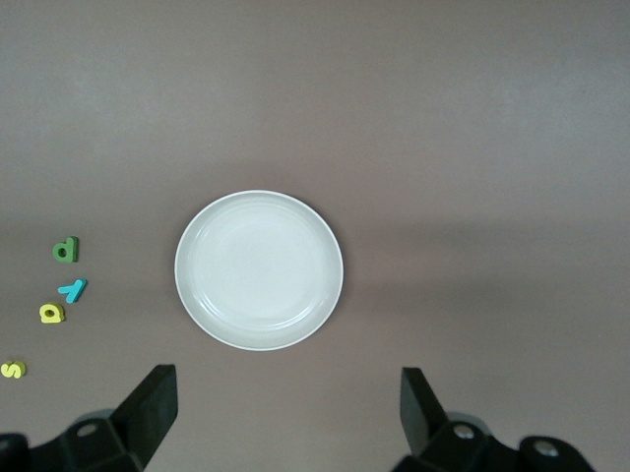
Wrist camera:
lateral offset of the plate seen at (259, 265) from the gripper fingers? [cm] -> left by 5.8 cm
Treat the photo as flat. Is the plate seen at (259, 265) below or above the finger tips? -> above
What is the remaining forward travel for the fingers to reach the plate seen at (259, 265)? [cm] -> 30.6 cm
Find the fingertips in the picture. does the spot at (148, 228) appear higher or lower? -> higher
